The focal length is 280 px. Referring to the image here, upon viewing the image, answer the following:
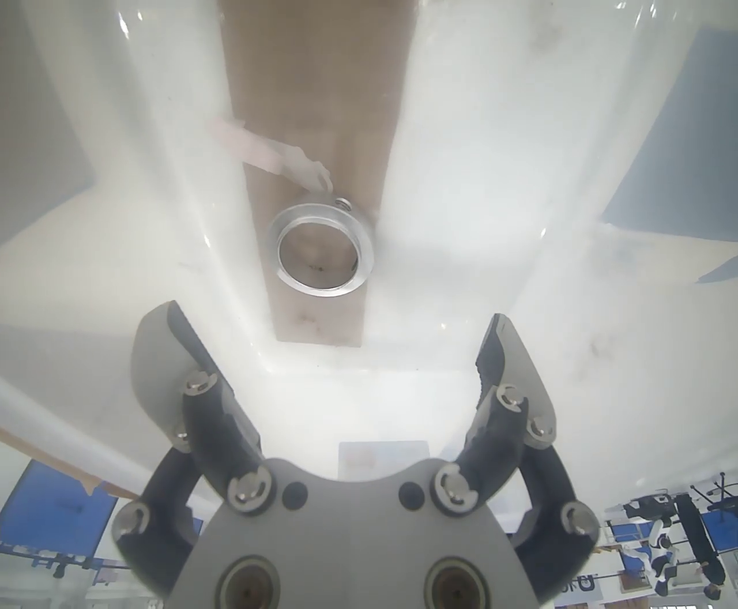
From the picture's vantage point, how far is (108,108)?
10.3 centimetres

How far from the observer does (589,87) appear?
90mm

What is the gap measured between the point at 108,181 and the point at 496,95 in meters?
0.17

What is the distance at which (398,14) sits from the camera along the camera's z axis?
0.269 feet

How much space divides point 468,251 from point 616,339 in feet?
0.42

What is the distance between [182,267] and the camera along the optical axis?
15.8cm

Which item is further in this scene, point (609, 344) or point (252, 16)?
point (609, 344)

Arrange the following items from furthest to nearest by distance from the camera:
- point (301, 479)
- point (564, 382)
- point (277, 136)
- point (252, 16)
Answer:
1. point (564, 382)
2. point (277, 136)
3. point (252, 16)
4. point (301, 479)

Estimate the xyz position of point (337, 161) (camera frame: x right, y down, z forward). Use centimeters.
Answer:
(-0.8, -6.0, 11.4)

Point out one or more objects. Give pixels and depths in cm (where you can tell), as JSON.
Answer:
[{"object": "clear tray", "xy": [520, 172]}, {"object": "brown strip", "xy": [313, 86], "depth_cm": 9.7}]

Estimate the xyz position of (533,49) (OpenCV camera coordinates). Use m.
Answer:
(0.059, -0.085, 0.085)

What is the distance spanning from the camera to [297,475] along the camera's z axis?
0.06m

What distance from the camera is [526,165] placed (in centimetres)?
11.0

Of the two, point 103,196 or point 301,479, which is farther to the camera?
point 103,196

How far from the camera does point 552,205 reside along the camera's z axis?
119mm

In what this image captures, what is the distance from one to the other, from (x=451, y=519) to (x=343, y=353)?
154mm

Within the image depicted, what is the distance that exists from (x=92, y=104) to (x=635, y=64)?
0.678 feet

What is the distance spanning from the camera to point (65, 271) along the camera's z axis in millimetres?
165
